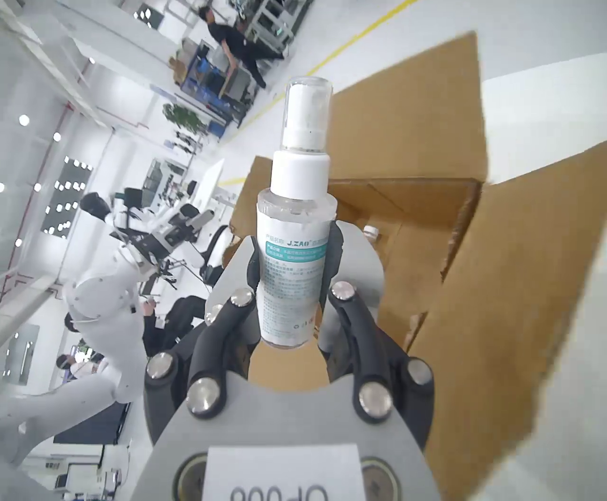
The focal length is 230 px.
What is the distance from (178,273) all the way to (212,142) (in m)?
3.839

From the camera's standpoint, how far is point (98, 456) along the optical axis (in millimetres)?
5077

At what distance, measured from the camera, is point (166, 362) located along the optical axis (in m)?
0.068

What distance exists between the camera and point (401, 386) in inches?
2.48

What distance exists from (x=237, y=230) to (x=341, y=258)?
362mm

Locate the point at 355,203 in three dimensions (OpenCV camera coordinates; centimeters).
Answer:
(13.0, -8.4, 47.2)

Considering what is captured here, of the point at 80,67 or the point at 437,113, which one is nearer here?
the point at 437,113

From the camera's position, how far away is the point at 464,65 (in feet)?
0.520

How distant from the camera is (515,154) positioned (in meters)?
0.306

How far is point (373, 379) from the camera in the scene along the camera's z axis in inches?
2.37

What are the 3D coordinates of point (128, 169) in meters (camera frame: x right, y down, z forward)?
(-4.753, -2.173, 6.463)

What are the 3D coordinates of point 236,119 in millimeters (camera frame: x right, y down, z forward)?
(-1347, -2997, 5419)

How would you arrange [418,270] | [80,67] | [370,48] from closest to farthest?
[418,270]
[370,48]
[80,67]

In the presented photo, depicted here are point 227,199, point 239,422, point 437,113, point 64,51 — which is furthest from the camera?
point 64,51

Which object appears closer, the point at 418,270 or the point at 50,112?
the point at 418,270

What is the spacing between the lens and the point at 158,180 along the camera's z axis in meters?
6.472

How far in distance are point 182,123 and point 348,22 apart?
5.116 metres

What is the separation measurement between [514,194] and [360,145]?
18.7 cm

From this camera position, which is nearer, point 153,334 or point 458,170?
point 458,170

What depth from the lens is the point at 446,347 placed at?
0.171 meters

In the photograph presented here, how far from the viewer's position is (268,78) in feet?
14.963

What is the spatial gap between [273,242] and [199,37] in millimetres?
7183
